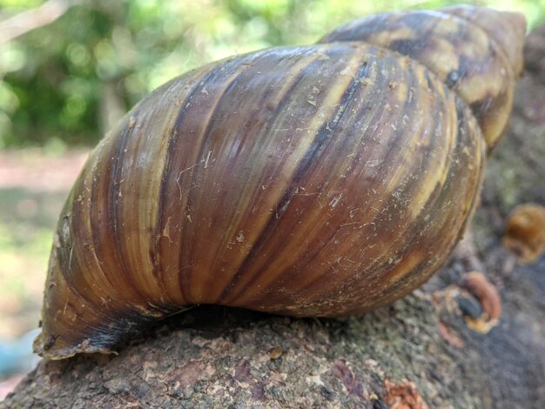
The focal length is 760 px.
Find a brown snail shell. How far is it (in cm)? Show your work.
Position in the image: (285, 178)
Edge pixels: (45, 290), (519, 70)
Apparent size = sqrt((519 - 45)^2 + (290 - 70)^2) = 523 px
Real size ≈ 8.8 cm
Depth = focal length * real size / apparent size = 760 * 8.8 / 523 = 12.8 cm
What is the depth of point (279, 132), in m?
0.125
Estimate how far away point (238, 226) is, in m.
0.124
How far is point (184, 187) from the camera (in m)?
0.124
